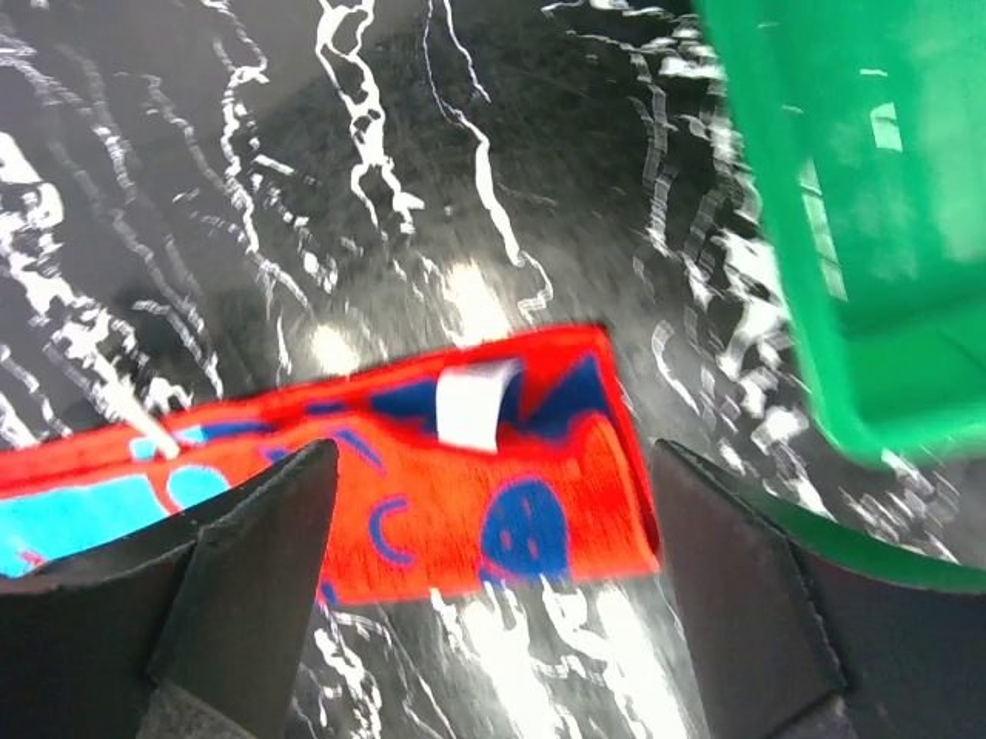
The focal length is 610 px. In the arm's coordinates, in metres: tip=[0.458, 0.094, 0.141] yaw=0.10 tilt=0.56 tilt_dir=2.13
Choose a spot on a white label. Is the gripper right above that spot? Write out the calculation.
White label: pixel (469, 410)
Going straight down, the gripper lands at: (572, 320)
Error right in the image ≈ -0.037 m
Error up in the image ≈ -0.031 m
Image right, in the arm's axes = (cos(yaw), sin(yaw)) = (cos(0.10), sin(0.10)) = (0.995, 0.100)
Image up, in the arm's axes = (-sin(yaw), cos(yaw)) = (-0.100, 0.995)
Move = error right × image right + error up × image up = -0.037 × (0.995, 0.100) + (-0.031) × (-0.100, 0.995) = (-0.034, -0.035) m
New position = tip + move = (0.458, 0.094) + (-0.034, -0.035) = (0.424, 0.059) m
Length of the move = √((-0.034)² + (-0.035)²) = 0.049 m
Lined up (within 0.02 m)? 0.049 ≥ 0.02, so no
